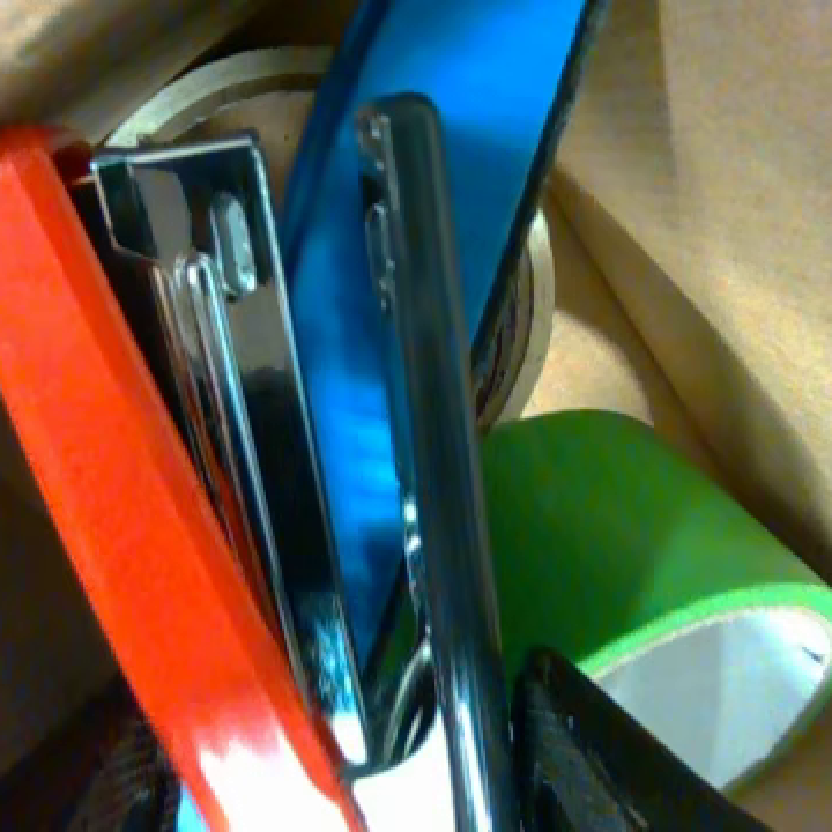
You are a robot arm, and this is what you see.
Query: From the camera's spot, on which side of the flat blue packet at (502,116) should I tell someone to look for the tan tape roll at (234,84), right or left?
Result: left
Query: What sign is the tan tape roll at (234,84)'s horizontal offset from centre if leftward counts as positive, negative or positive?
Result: positive
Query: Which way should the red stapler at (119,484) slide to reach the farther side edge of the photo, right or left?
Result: right
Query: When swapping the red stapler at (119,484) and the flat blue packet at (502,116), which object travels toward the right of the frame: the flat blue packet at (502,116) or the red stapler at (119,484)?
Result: the red stapler
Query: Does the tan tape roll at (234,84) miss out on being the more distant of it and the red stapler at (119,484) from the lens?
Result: no
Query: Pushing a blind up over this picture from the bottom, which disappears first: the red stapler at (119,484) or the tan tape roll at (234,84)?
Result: the red stapler
